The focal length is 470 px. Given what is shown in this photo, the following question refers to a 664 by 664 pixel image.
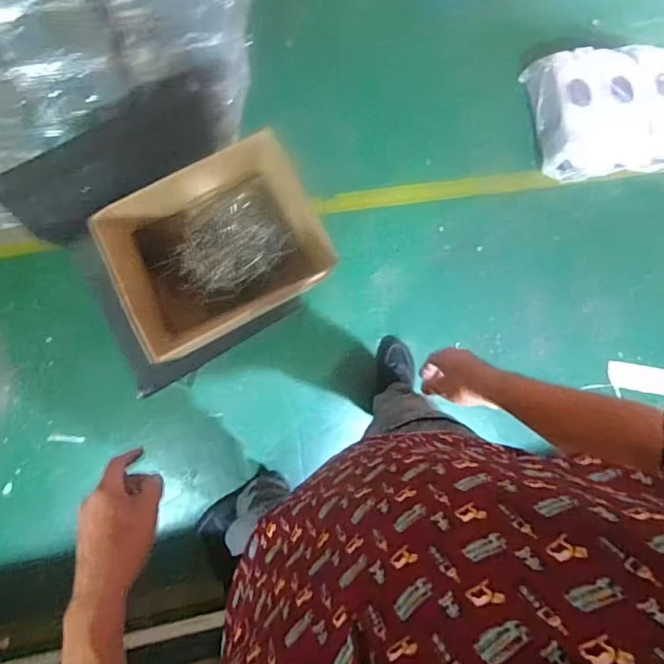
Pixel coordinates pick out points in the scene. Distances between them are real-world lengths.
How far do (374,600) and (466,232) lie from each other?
1.48 metres

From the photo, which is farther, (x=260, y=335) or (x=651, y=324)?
(x=651, y=324)

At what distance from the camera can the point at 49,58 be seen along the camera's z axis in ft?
2.38

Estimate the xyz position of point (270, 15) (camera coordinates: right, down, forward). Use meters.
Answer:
(-0.226, -1.154, 1.594)

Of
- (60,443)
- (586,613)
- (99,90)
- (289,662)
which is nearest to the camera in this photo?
(586,613)

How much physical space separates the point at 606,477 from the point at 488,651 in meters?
0.15

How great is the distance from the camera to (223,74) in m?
0.82

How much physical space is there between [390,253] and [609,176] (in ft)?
2.63

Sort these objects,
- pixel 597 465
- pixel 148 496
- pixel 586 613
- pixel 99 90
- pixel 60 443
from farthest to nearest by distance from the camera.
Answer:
pixel 60 443, pixel 99 90, pixel 148 496, pixel 597 465, pixel 586 613

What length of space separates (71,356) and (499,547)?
149.7 cm

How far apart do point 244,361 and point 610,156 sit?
1.38m

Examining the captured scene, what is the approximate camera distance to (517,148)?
1667 mm

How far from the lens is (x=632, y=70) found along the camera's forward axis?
1526 mm

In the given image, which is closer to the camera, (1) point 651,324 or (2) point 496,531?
(2) point 496,531

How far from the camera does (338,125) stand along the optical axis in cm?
176.6

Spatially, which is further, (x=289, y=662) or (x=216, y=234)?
(x=216, y=234)

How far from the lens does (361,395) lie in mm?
1506

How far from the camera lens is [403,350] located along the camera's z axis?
4.978ft

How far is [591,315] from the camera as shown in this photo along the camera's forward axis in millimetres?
1639

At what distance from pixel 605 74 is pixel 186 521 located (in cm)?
192.0

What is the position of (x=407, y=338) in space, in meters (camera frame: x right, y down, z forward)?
(0.234, 0.011, 1.540)

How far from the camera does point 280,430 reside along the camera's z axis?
145.9 centimetres

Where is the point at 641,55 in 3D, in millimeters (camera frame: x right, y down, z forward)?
(1006, -911, 1527)
